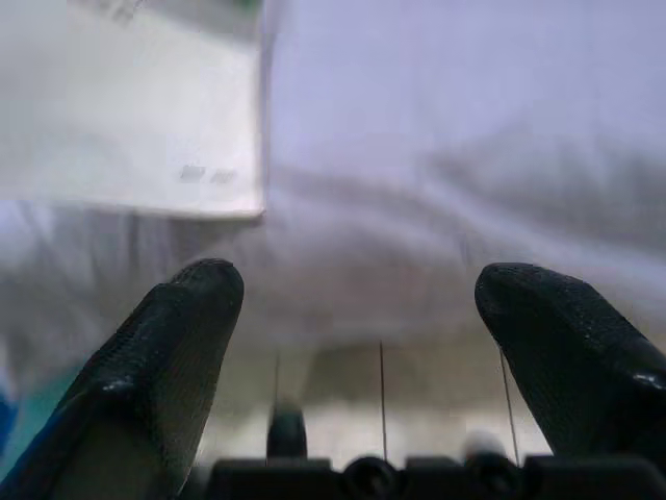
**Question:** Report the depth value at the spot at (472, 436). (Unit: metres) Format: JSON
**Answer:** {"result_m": 0.609}

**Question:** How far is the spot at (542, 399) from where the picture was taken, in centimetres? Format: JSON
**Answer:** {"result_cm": 8.0}

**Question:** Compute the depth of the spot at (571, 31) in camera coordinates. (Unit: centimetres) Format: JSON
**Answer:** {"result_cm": 25.2}

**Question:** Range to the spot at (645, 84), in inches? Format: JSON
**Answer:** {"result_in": 9.2}

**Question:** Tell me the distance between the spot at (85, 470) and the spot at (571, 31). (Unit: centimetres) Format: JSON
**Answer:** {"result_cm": 30.6}

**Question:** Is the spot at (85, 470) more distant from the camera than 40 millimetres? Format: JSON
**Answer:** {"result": true}

